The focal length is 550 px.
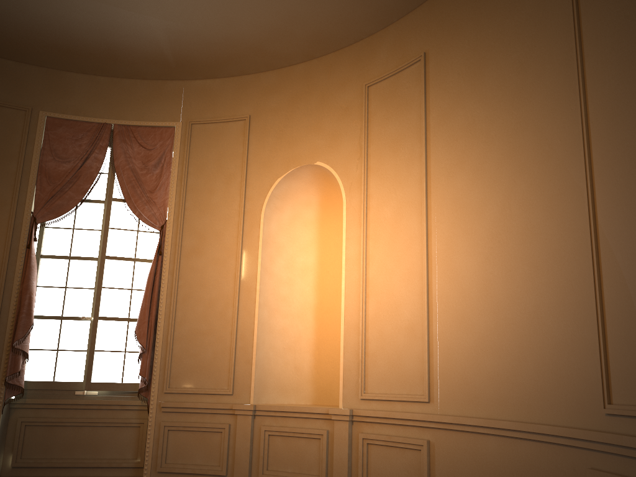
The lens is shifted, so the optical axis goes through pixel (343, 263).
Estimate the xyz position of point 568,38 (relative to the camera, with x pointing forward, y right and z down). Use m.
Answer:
(3.12, 1.28, -1.28)

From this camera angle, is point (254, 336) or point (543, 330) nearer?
point (543, 330)

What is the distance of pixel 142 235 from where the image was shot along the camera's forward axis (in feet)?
18.9

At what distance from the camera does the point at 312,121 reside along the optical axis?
212 inches

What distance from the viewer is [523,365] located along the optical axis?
10.7 ft

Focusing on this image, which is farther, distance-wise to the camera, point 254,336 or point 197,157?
point 197,157

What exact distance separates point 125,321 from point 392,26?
151 inches

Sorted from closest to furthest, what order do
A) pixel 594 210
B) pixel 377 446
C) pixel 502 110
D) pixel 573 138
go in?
pixel 594 210, pixel 573 138, pixel 502 110, pixel 377 446

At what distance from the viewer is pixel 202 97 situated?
5885mm

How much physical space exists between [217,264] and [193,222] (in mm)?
532

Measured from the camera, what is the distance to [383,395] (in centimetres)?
430

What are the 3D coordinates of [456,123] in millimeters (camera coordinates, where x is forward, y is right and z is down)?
(4147, 849, -1059)

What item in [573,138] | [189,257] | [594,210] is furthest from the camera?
[189,257]

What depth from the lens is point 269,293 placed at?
17.6ft

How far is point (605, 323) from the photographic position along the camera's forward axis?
105 inches

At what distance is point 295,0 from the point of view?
4.69 meters

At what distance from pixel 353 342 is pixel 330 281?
98 cm

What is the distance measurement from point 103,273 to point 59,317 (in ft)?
2.00

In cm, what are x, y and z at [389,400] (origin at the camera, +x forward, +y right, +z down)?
(427, 36, 106)

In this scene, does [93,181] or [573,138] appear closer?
[573,138]

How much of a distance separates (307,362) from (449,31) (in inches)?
126

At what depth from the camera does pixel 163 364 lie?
5.30 metres

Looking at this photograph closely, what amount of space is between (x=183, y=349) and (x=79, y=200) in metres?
1.90
